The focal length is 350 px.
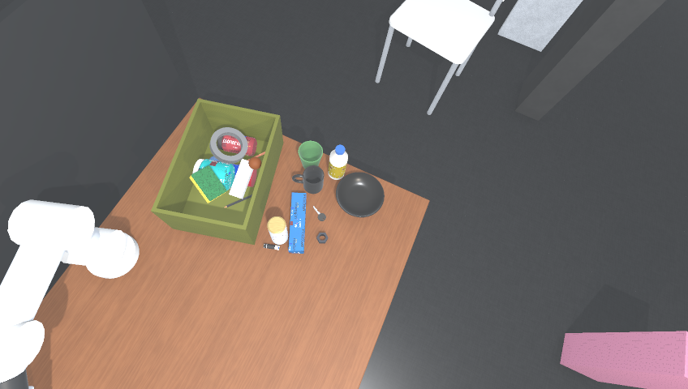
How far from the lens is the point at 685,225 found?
2.023 m

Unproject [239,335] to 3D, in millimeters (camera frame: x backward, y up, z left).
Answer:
(-1013, -406, 299)

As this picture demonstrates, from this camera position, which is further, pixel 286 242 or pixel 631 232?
pixel 631 232

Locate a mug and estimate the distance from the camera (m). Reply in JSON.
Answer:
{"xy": [311, 177], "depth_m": 1.217}

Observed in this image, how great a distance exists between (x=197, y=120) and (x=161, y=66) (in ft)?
0.761

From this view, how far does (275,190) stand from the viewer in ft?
3.908

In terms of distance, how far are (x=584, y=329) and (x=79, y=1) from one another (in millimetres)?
2312

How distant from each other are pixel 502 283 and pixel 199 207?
58.59 inches

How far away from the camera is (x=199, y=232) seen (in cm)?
109.4

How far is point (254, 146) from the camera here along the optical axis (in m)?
1.196

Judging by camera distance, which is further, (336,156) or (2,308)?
(336,156)

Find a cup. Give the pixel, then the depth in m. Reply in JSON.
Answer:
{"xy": [310, 153], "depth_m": 1.231}

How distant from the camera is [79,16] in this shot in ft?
2.713

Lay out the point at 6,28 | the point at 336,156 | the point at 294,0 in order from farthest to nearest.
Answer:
1. the point at 294,0
2. the point at 336,156
3. the point at 6,28

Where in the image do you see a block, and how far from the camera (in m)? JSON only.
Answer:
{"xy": [241, 180], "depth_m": 1.108}

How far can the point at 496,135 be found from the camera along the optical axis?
213.6 cm

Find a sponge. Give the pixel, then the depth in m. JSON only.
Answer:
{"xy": [208, 184], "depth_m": 1.000}

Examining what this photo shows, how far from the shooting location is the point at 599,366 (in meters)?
1.445

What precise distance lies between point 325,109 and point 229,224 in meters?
1.294

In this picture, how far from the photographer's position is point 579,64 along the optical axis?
1.786 m

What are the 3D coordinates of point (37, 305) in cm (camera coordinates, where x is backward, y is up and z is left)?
(-77.8, -24.6, 67.5)
